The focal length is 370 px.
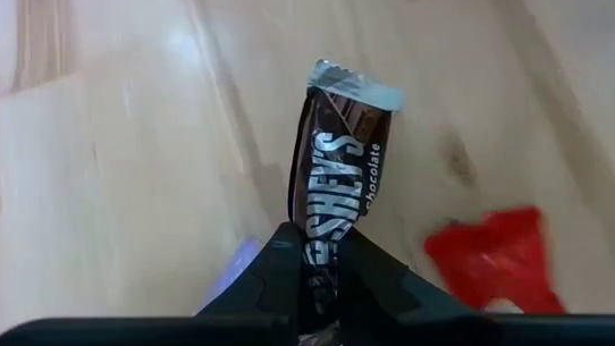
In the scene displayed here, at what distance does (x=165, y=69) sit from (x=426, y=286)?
5.15 inches

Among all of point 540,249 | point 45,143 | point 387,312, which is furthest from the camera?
point 45,143

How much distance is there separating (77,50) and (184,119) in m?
0.060

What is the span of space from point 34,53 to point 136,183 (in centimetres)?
7.8

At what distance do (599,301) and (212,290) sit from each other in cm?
13.0

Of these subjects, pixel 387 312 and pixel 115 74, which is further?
pixel 115 74

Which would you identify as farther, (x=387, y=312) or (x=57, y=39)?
(x=57, y=39)

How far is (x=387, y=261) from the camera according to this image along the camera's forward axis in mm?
79

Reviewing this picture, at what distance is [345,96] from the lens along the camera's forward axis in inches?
3.88

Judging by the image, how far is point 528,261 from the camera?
118 millimetres

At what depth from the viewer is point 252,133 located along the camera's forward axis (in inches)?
5.60

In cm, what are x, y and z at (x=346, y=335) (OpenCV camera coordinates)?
(0.9, 3.7, 8.5)

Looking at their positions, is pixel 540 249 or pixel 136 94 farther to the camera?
pixel 136 94

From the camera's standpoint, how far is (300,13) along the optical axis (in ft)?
0.504

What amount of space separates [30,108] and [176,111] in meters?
0.064

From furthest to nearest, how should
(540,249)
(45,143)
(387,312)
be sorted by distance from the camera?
(45,143), (540,249), (387,312)

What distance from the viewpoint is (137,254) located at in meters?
0.133

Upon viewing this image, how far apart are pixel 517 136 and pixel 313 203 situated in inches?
3.57

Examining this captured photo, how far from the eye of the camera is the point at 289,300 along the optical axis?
63 mm

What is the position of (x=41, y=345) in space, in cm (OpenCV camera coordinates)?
(-2.5, 1.6, 3.2)

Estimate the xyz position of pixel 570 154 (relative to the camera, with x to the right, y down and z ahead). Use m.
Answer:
(0.094, -0.006, 0.136)

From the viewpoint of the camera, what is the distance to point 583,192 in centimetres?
13.3

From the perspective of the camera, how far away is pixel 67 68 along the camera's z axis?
15.2cm
